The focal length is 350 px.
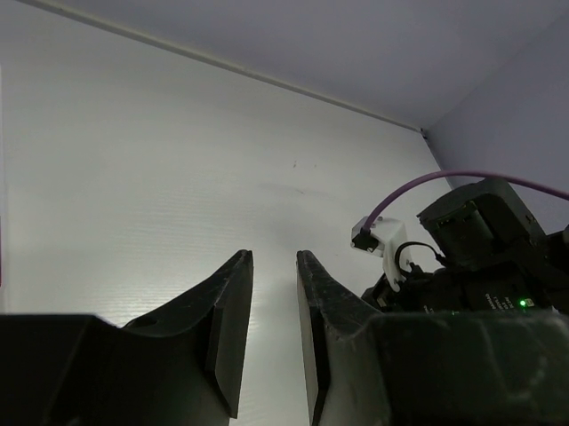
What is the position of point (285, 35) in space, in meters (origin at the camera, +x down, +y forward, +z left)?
(-0.325, 0.617, 0.002)

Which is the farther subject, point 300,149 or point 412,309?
point 300,149

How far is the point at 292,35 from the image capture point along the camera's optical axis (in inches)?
24.34

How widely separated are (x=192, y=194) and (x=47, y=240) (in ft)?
0.51

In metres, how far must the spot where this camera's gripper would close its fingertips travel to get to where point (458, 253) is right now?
0.20

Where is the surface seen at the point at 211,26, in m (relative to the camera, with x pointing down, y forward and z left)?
(-0.317, 0.569, 0.125)

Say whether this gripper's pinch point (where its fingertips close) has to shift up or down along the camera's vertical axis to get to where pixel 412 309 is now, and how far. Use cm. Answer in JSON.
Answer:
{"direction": "down", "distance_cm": 7.1}

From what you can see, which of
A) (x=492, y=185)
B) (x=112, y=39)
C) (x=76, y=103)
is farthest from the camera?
(x=112, y=39)

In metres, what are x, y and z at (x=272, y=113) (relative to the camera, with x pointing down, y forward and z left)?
(-0.180, 0.597, 0.025)

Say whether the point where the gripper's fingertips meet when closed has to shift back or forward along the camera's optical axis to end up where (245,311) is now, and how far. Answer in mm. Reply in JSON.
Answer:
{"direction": "back", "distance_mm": 19}

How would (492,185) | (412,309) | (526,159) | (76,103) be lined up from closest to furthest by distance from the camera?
(492,185) < (412,309) < (76,103) < (526,159)

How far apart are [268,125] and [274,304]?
0.31 m

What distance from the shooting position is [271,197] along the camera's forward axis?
483 millimetres

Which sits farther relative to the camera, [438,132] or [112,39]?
[438,132]

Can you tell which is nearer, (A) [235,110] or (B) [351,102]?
(A) [235,110]

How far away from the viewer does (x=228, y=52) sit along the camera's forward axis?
2.029 feet

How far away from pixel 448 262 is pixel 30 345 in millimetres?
323

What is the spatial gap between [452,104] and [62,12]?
0.84m

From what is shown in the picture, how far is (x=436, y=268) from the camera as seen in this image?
60.4cm

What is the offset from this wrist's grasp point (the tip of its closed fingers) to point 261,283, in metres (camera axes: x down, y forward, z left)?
(0.059, 0.249, 0.023)

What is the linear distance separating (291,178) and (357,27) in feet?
1.10

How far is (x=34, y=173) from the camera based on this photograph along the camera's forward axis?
0.33 m

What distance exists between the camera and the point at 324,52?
667mm

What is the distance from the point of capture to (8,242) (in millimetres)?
288

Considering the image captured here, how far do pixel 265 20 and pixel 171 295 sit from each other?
0.48 metres

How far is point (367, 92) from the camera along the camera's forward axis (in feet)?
2.58

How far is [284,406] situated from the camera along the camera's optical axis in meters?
0.34
